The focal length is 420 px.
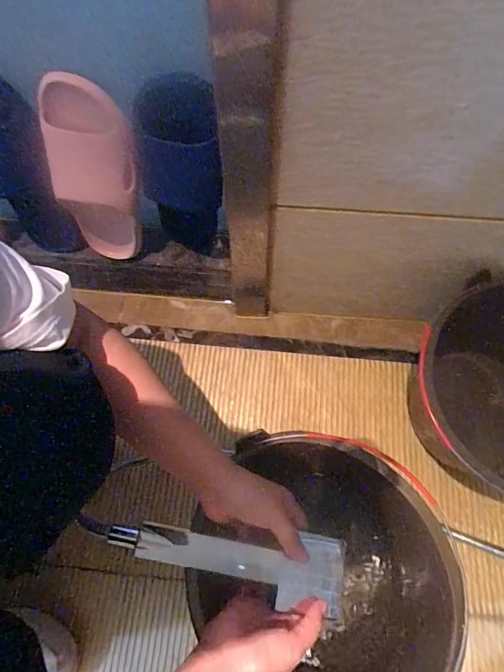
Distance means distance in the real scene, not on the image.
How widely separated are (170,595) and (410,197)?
595mm

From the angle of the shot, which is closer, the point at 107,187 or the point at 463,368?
the point at 107,187

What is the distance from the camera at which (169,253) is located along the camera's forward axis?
2.084 feet

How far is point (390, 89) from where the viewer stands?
0.343 meters

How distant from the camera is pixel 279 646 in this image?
373 millimetres

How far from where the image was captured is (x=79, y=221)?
1.850 ft

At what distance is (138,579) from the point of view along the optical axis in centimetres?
58.3

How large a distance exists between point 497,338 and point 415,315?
124 mm

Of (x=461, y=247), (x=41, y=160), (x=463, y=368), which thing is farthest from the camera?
(x=463, y=368)

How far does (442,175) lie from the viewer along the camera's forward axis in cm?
42.2

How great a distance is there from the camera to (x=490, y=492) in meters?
0.610

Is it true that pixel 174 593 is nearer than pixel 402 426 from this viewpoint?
Yes

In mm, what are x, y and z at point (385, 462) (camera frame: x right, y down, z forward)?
(142, 135, 443)

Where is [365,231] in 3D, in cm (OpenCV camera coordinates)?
(14.1, -13.0, 51.9)

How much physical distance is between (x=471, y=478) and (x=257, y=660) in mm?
414

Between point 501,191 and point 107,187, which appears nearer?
point 501,191

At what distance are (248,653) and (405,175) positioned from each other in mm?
477

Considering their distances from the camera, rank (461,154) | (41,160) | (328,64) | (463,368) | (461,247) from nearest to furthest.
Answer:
(328,64) < (461,154) < (41,160) < (461,247) < (463,368)

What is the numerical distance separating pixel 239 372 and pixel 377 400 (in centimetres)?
22.4

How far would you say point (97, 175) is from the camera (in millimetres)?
494

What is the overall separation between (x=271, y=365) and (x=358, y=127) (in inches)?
15.52

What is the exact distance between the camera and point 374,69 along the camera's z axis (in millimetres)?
331

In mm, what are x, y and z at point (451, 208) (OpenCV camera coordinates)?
(222, -142, 465)
